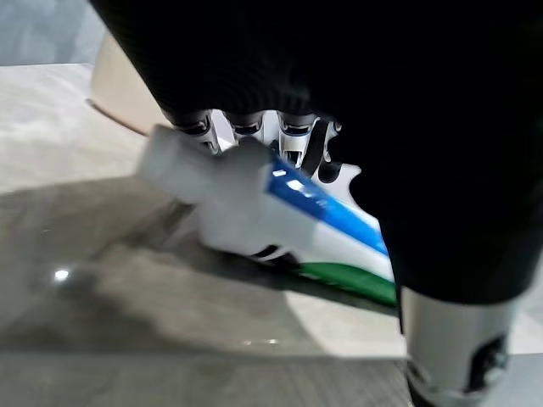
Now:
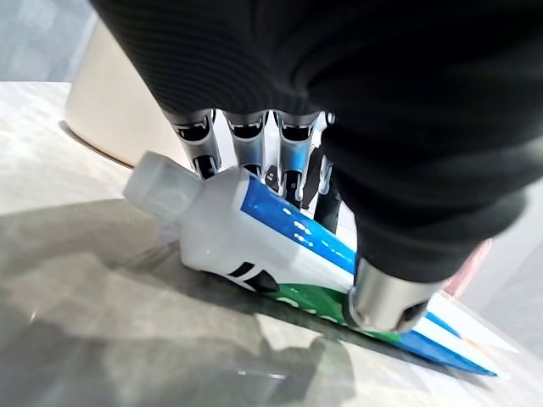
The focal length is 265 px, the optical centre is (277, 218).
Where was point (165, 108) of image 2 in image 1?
on the gripper
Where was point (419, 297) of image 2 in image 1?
on the gripper
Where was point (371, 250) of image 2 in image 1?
on the gripper
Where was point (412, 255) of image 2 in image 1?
on the gripper
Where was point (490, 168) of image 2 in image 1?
on the gripper
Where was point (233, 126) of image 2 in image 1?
on the gripper
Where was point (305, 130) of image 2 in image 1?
on the gripper
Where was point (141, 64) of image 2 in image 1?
on the gripper
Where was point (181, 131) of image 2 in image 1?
on the gripper
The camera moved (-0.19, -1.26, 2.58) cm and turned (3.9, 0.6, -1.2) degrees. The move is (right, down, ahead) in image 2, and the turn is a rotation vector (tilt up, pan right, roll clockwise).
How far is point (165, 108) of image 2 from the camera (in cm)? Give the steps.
Match in image 1: it moves with the camera, so can't triangulate
Estimated depth ≈ 10.9 cm
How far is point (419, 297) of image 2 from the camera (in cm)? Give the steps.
Match in image 1: it moves with the camera, so can't triangulate
Estimated depth ≈ 8.6 cm
